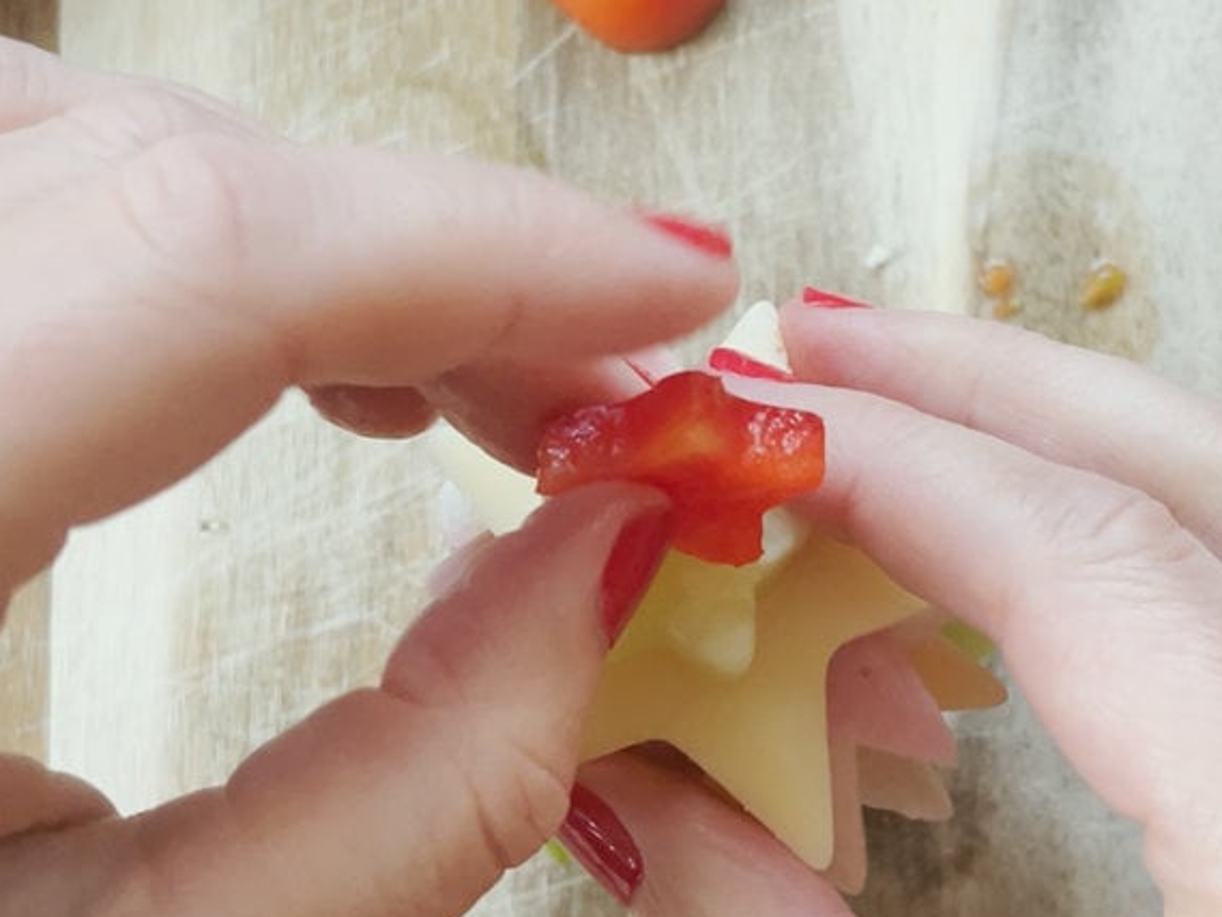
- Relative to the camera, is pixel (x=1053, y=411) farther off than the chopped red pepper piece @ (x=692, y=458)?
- Yes.
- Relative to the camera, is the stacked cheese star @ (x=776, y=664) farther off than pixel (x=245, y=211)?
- Yes.
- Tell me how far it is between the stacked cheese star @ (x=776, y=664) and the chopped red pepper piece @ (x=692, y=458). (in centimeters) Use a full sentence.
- In the real scene, the stacked cheese star @ (x=776, y=664) and the chopped red pepper piece @ (x=692, y=458) are separated by 3.6 centimeters, point to point.
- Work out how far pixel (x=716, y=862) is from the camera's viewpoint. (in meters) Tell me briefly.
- Pixel (x=716, y=862) appears at a camera distance of 0.271 meters.
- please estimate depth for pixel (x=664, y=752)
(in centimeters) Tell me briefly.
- Looking through the camera, pixel (x=664, y=752) is about 28.5 centimeters away.
